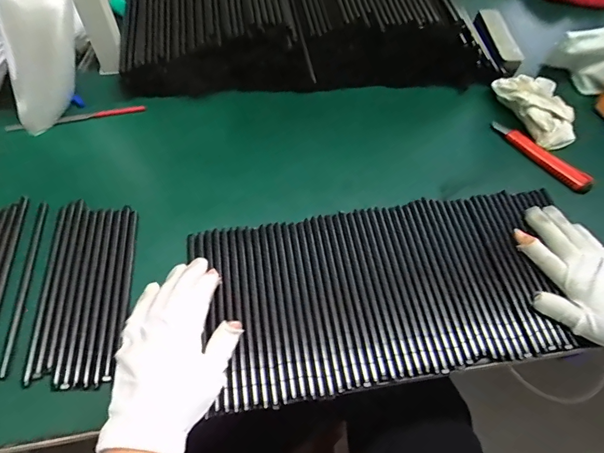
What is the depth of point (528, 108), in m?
0.499
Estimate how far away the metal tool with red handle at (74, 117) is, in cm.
49.0
